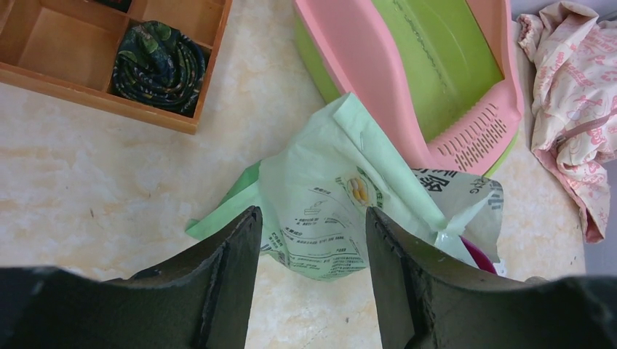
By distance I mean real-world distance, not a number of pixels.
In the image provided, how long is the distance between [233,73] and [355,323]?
0.372 m

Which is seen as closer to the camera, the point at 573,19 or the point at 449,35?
the point at 449,35

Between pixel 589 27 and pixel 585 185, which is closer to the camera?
pixel 589 27

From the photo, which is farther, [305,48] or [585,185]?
[585,185]

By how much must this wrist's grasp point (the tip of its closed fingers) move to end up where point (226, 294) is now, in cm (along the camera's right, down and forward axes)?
(-2.5, 1.5, -6.0)

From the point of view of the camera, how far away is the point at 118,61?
0.293 m

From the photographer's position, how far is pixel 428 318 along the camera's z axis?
69 mm

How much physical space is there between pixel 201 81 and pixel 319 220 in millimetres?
191

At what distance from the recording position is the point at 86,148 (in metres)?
0.325

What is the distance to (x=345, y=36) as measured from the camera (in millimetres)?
334

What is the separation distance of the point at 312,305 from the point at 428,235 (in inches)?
9.59

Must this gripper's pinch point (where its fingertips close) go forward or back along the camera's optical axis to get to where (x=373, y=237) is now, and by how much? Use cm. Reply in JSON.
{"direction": "back", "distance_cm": 2.0}

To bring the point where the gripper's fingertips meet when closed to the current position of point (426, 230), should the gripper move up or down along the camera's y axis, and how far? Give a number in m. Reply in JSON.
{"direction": "down", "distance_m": 0.020}

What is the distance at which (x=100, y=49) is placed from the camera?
33.5 centimetres

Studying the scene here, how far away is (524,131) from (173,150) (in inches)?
25.51

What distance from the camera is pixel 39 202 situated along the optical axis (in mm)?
304

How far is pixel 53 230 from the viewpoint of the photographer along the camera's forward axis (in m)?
0.307

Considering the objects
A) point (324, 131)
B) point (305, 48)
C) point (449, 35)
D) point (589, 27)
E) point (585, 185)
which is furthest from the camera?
point (585, 185)

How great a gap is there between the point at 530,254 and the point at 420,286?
670mm

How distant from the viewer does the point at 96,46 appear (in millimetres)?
334

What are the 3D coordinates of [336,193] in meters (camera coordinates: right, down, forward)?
(0.017, 0.014, 0.240)

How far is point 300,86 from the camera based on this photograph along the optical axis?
433 millimetres

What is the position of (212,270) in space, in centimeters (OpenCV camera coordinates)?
(-2.6, 2.5, 8.0)

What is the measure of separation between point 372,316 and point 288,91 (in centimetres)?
33.5

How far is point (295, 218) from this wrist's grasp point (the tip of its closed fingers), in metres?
0.118

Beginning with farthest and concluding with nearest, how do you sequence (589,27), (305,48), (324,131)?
(589,27) > (305,48) > (324,131)

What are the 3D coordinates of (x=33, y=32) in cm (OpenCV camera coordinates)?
(-28.2, -14.3, 31.2)
